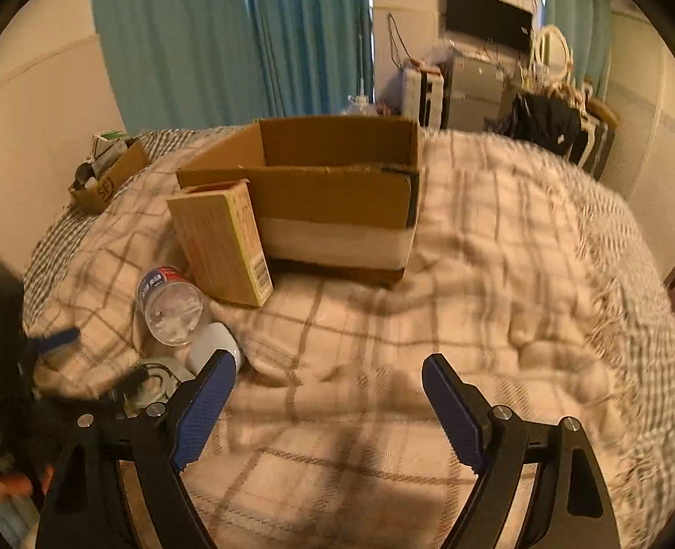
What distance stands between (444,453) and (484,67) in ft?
7.025

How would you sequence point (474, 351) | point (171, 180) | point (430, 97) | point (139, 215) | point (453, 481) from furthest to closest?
1. point (430, 97)
2. point (171, 180)
3. point (139, 215)
4. point (474, 351)
5. point (453, 481)

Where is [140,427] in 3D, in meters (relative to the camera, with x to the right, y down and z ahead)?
(-0.058, 0.045, 0.056)

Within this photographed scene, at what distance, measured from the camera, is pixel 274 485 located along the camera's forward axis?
0.106m

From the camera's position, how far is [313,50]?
5.497ft

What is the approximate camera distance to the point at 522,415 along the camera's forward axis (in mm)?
124

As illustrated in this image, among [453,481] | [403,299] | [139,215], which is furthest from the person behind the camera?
[139,215]

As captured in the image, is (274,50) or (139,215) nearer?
(139,215)

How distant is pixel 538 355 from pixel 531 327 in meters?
0.031

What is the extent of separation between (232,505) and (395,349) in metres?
0.155

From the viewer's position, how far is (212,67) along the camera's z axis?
1.169m

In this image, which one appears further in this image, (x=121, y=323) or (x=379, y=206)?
(x=121, y=323)

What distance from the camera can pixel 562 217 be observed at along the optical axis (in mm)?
297

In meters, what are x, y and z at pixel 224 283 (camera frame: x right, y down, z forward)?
(-0.099, 0.008, 0.226)

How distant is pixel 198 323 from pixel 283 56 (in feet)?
7.832

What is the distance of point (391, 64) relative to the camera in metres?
1.691

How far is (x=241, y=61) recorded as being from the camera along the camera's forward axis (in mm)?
1461

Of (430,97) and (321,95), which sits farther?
(321,95)

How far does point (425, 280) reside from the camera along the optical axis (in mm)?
234

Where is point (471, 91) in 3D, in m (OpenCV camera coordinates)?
(0.939, -1.273, 1.422)

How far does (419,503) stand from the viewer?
9.0cm

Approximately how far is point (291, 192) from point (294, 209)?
1.5 centimetres

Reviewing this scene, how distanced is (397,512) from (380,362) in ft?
0.367
